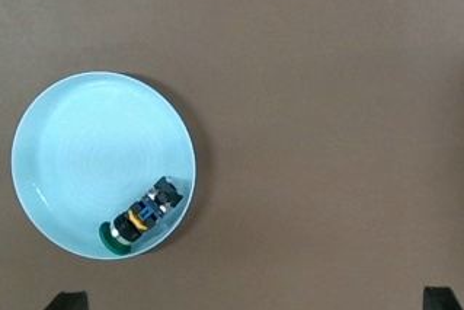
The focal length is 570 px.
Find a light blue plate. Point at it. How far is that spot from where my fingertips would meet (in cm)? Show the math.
Where the fingertips would meet: pixel (260, 299), depth ≈ 16.4 cm
Light blue plate: pixel (98, 137), depth ≈ 55.7 cm
Forward = object depth − fingertip depth = 55.7 − 16.4 = 39.3 cm
Right of the fingertips ≈ -18.5 cm
Down from the fingertips ≈ -1.1 cm
Distance = √(forward² + right² + down²) = √(39.3² + (-18.5)² + (-1.1)²) = 43.5 cm
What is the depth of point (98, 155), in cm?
55.9
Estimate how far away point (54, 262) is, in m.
0.58
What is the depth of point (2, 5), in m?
0.56
